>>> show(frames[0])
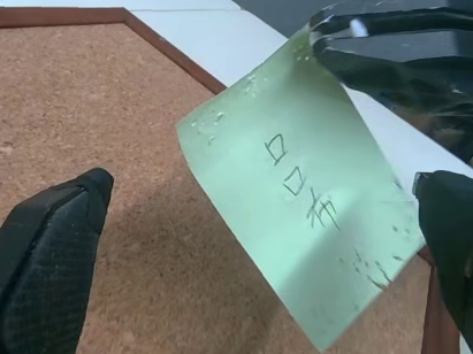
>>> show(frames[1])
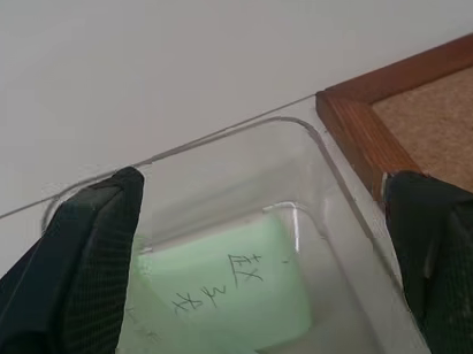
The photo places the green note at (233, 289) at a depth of 16 cm.
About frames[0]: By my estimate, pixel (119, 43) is 29 cm from the camera.
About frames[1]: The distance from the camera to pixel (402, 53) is 24 cm.
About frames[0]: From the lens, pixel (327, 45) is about 10 cm away.
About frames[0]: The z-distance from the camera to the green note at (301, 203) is 12 cm.
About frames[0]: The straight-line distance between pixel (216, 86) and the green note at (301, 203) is 20 cm.
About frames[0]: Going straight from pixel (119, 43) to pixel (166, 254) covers 17 cm.
